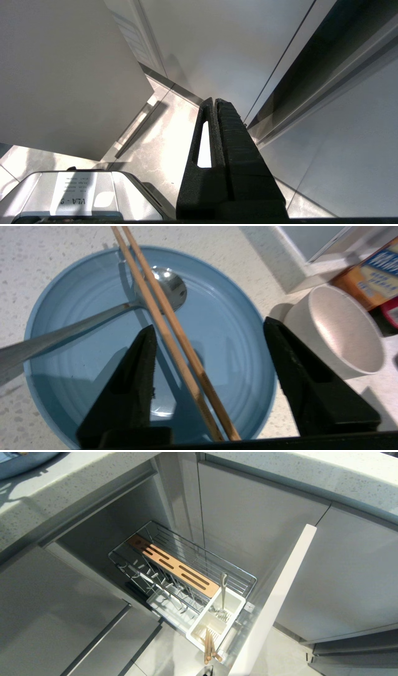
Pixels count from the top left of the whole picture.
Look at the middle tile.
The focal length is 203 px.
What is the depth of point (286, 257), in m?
0.29
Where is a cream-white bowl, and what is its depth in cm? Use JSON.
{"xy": [342, 331], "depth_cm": 26.9}
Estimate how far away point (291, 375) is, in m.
0.11
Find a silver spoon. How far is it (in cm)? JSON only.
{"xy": [174, 289], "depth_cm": 20.2}
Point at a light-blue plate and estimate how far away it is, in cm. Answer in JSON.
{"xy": [224, 328], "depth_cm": 21.7}
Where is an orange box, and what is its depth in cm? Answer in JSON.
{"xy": [369, 278], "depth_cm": 31.3}
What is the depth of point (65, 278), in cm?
15.9
